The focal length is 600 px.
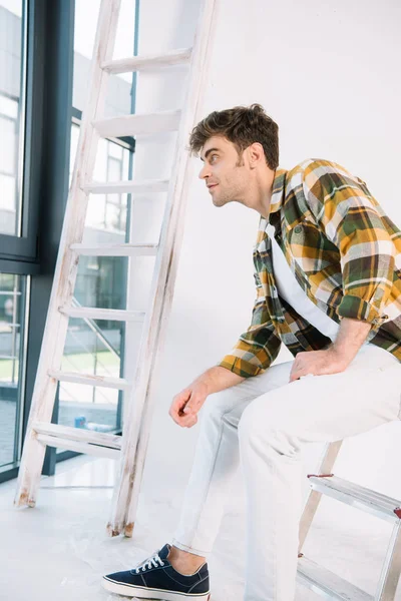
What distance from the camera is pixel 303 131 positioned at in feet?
7.74

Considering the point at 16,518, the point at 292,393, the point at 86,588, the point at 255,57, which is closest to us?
the point at 292,393

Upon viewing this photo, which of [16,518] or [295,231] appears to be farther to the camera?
[16,518]

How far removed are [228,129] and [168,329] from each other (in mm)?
1134

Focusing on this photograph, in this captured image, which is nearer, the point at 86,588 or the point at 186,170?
the point at 86,588

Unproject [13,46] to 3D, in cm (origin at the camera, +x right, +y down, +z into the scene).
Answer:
(-78, -106, 248)

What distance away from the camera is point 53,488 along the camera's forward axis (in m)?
2.41

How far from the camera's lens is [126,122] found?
2.34 m

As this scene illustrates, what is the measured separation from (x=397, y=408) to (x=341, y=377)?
0.16 meters

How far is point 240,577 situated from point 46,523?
2.33ft

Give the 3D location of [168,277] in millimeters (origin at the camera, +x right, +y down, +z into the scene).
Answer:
(-113, -81, 2133)

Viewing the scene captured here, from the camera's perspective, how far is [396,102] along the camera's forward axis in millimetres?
2213

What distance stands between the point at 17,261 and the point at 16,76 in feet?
2.58

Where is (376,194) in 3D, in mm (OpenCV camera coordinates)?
(657, -395, 2229)

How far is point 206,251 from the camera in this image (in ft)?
8.25

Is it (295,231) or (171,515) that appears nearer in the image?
(295,231)

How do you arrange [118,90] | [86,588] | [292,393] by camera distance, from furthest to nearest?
[118,90] > [86,588] > [292,393]

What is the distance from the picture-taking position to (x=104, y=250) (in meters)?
2.23

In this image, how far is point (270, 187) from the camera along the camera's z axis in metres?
1.62

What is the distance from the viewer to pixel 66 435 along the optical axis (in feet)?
7.08

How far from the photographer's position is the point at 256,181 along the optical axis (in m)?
1.62

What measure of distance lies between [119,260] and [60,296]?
1.16 metres

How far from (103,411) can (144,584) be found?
83.4 inches
